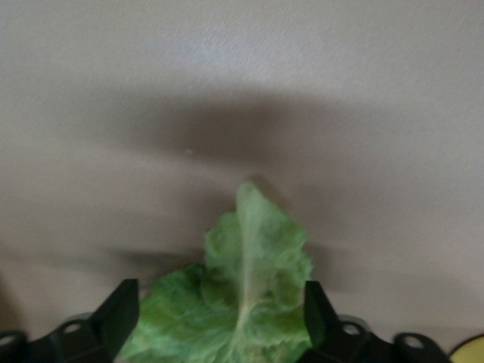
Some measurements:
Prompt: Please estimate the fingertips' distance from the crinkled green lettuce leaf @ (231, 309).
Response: 1.2 cm.

